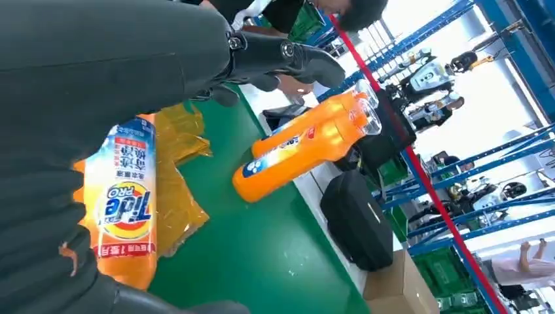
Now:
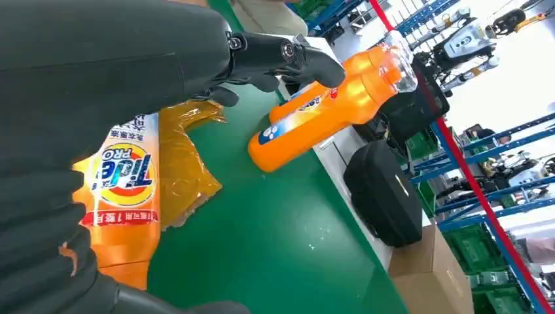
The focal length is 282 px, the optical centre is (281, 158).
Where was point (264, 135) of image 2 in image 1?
[248, 169]
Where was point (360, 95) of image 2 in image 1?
[333, 136]
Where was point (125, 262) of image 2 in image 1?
hidden
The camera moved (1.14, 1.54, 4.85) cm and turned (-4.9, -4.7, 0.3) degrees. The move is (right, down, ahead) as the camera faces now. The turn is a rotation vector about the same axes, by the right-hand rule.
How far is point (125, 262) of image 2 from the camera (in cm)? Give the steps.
In image 1: hidden, so can't triangulate
Depth: about 25.5 cm
